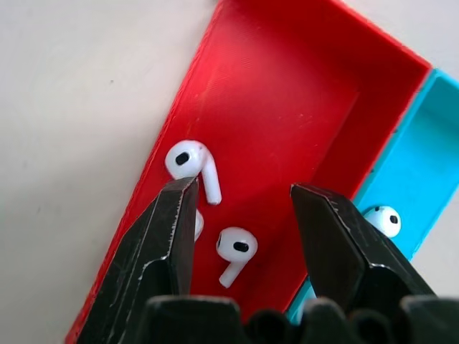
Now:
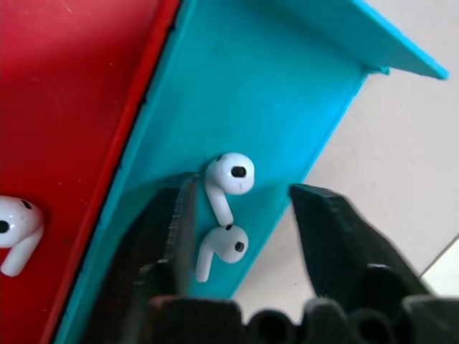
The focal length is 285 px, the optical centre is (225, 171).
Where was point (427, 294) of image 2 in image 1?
on the gripper
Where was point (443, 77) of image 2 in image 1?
out of view
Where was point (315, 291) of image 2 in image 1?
on the gripper
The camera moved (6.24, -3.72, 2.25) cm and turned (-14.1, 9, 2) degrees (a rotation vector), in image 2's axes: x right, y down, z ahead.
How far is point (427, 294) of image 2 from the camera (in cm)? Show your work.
Same point in image 1: it moves with the camera, so can't triangulate
Depth by eye ≈ 6.3 cm
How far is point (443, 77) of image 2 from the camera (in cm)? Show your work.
Same point in image 1: out of view, so can't triangulate
Depth by eye ≈ 9.0 cm
